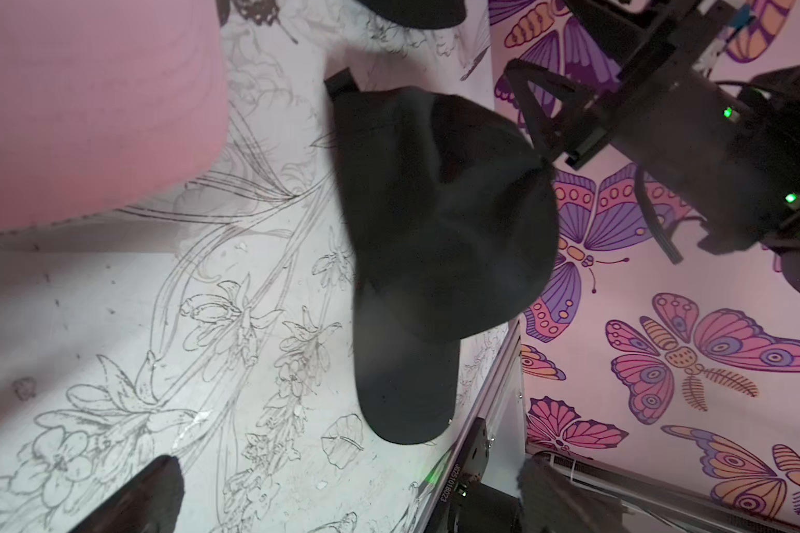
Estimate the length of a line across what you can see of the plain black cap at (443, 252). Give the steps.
Real size ≈ 12.4 cm
Edge pixels: (356, 261), (557, 241)
Size in the image = √((557 - 356)² + (261 - 241)²) = 202 px
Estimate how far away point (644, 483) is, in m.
0.554
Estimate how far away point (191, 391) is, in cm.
14.6
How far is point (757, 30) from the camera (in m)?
0.316
